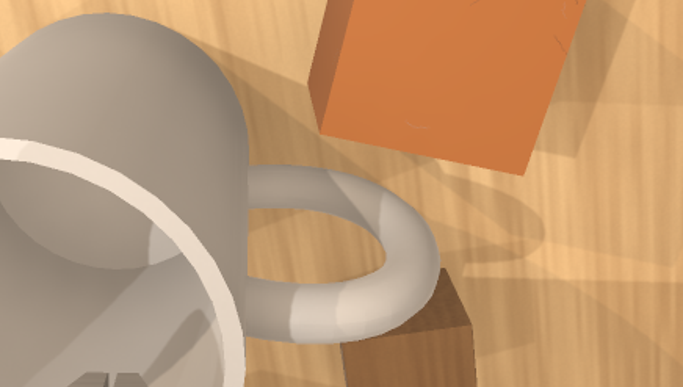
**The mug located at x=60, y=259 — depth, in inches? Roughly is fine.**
About 8 in.

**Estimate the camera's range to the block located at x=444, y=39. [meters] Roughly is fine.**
I'd say 0.17 m.

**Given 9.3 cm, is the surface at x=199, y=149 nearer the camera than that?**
no

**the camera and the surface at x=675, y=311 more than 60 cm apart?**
no

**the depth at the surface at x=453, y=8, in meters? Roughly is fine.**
That's 0.16 m.

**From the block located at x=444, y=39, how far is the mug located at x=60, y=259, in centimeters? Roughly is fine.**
That's roughly 11 cm.

